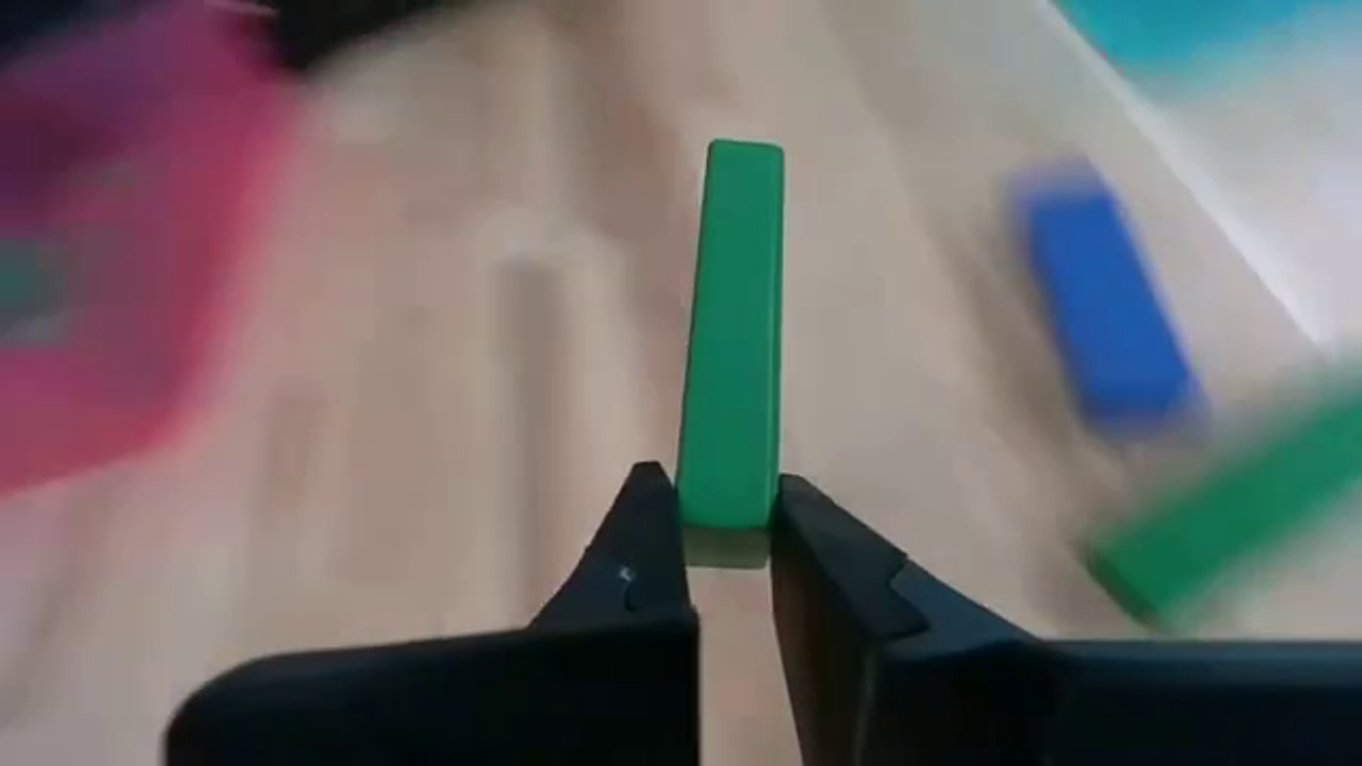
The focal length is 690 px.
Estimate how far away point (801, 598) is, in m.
0.08
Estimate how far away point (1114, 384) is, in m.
0.17
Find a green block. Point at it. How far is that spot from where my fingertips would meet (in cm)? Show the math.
Where the fingertips would meet: at (762, 501), depth ≈ 10.9 cm
Green block: at (731, 413), depth ≈ 10.1 cm
Forward = object depth - fingertip depth = 10.1 - 10.9 = -0.8 cm
Right of the fingertips ≈ -0.5 cm
Down from the fingertips ≈ -1.4 cm
Distance = √(forward² + right² + down²) = √((-0.8)² + (-0.5)² + (-1.4)²) = 1.7 cm
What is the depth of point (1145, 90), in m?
0.22
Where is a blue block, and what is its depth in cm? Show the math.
Location: (1137, 390)
Opposite edges: (1052, 324), (1149, 281)
Size in pixels = √((1149 - 1052)² + (324 - 281)²) = 106 px
True size ≈ 2.6 cm
Depth = focal length · true size / size in pixels = 690 · 2.6 / 106 = 16.9 cm
